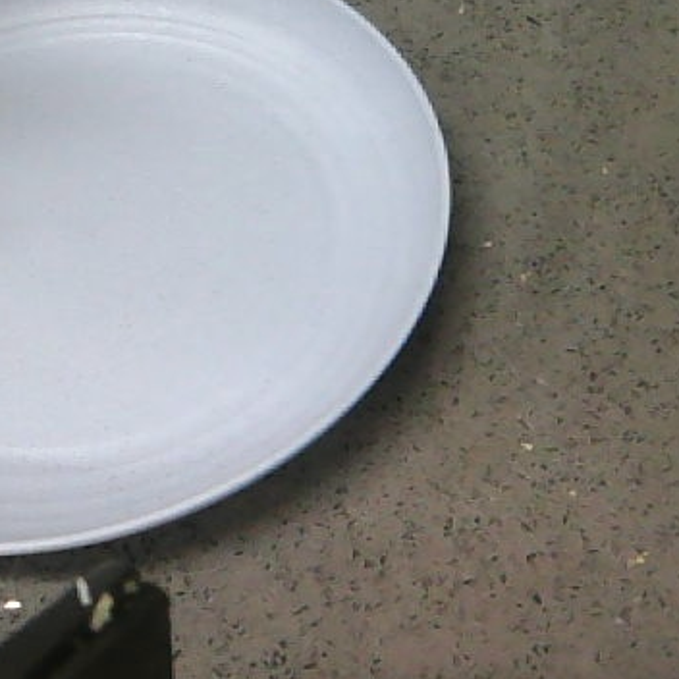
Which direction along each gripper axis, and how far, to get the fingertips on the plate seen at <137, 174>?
Estimate: 0.103 m to the left, 0.019 m up and 0.217 m forward.
